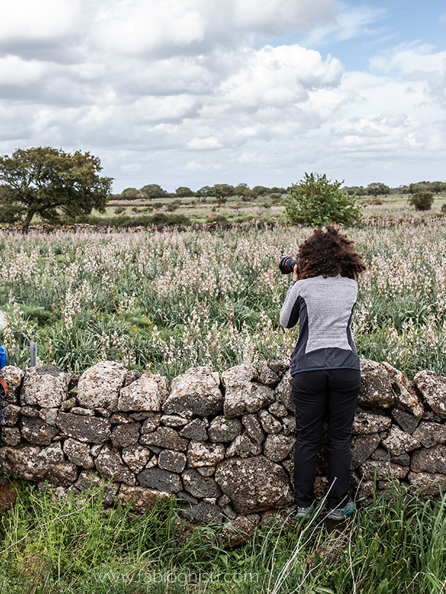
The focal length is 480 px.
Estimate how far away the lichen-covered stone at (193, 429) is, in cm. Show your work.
Edges: (179, 432), (207, 432)
True size ≈ 23.0 cm
Size in pixels = 207 - 179 = 28 px
Distance from the camera = focal length · true size / size in pixels = 480 · 23.0 / 28 = 394.3 cm
